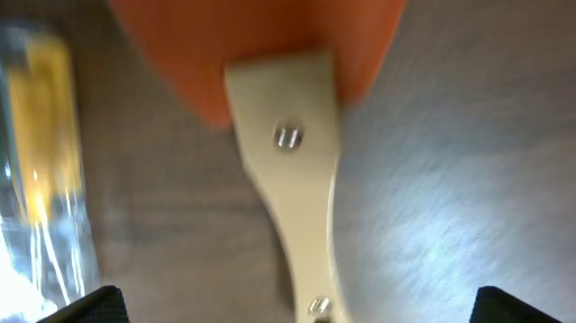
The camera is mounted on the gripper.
Prompt: How far should the hand move laterally to line up with the orange spatula?
(A) 23 millimeters to the right
(B) 23 millimeters to the left
Response: B

Prompt: Along the approach axis only, how far from the fingertips to the orange spatula?
(A) 29 millimeters
(B) 18 millimeters
(C) 47 millimeters
Response: C

Prompt: How far is the orange spatula displaced vertically from the end effector's aim, in the end effector frame?
(A) 66 millimeters down
(B) 66 millimeters up
Response: B

